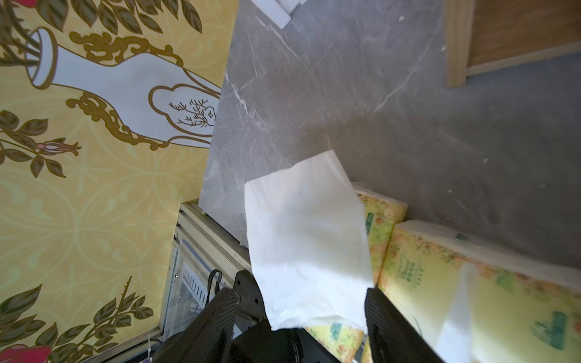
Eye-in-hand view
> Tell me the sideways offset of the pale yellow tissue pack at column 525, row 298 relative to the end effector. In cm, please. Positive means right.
+11.5
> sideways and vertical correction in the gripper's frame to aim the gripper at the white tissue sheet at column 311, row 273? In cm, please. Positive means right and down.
[+1.0, +2.7]
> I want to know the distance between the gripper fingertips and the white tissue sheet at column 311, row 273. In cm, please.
4.7
